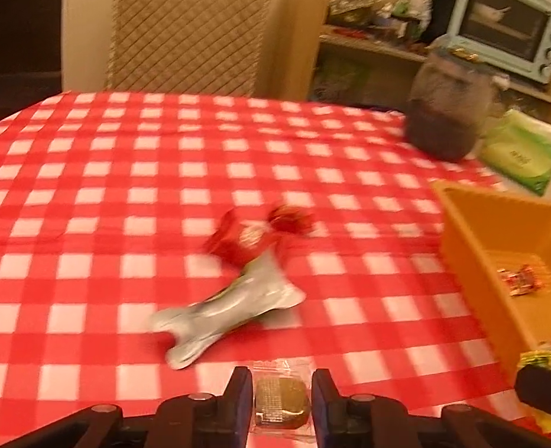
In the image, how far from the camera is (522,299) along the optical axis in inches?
16.01

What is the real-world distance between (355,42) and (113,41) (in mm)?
644

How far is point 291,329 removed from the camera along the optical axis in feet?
1.078

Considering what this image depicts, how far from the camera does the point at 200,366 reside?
0.287m

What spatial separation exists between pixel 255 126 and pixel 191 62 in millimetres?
671

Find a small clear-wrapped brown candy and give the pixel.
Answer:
(281, 400)

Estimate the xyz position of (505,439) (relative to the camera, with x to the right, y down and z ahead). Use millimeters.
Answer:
(49, 44, 75)

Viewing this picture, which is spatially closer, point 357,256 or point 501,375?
point 501,375

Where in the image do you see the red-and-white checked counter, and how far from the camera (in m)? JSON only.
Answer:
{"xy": [58, 228], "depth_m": 0.372}

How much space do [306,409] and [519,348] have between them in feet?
0.796

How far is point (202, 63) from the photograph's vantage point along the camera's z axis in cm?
118.3

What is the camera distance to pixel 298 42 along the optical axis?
46.59 inches

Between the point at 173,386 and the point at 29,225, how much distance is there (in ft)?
0.718

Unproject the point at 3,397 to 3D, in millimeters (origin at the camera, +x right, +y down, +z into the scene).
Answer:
(-180, 108, 233)

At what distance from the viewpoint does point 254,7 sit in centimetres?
113.2

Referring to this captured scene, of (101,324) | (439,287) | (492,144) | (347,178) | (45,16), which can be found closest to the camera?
(101,324)

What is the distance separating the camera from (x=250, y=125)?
2.031 feet

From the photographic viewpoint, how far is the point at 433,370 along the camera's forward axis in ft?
1.037

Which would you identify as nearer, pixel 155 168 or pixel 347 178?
pixel 155 168
